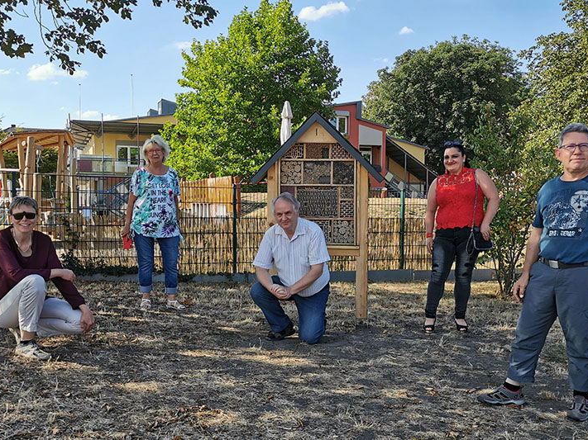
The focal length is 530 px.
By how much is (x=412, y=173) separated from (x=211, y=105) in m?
18.1

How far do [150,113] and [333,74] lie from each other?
18.8 metres

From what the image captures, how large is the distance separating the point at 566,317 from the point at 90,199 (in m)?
8.16

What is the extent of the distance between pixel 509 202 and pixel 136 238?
195 inches

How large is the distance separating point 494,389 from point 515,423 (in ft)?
2.02

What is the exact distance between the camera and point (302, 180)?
5.85 meters

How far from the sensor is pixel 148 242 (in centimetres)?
602

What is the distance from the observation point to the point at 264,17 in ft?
86.4

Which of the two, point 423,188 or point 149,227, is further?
point 423,188

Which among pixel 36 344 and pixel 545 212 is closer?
pixel 545 212

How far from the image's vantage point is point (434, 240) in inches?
210

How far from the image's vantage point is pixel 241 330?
17.8ft

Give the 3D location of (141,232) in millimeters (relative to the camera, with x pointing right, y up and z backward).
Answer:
(-1713, -139, -5965)

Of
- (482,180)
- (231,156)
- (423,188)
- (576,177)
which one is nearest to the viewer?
(576,177)

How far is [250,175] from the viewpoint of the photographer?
2329 cm

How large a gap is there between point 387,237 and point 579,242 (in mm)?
6422

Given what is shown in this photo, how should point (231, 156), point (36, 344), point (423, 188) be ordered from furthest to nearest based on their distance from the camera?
point (423, 188) > point (231, 156) > point (36, 344)

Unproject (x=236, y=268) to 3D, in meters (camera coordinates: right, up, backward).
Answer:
(-0.96, -0.82, -8.90)

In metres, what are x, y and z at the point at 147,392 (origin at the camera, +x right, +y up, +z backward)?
(-0.98, -1.16, -3.57)

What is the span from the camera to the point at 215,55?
25717 mm

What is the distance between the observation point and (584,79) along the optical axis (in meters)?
18.0

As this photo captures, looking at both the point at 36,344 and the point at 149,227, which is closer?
the point at 36,344

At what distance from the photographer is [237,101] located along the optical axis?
2422 cm
